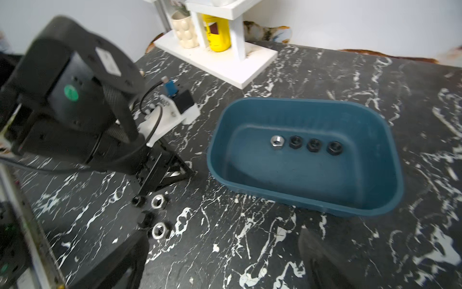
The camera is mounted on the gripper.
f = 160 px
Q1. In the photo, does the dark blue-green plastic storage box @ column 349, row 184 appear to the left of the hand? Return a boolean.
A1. false

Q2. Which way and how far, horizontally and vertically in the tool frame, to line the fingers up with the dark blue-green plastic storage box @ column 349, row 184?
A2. It's 192 millimetres to the right and 73 millimetres down in the gripper's frame.

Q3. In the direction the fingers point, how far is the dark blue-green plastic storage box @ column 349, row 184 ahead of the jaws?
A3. 139 millimetres ahead.

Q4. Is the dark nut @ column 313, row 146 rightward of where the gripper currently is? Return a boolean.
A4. true

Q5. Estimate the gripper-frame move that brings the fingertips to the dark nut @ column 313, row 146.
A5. Measured from the fingertips in the gripper's own frame, the dark nut @ column 313, row 146 lies 160 millimetres to the right, 42 millimetres down and 201 millimetres forward.

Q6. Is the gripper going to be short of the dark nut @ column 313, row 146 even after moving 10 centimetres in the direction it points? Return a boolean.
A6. true

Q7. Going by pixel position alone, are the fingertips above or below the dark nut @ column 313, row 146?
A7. The fingertips appear below the dark nut @ column 313, row 146 in the picture.

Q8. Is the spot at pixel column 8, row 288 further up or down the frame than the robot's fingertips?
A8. The spot at pixel column 8, row 288 is further down in the frame.

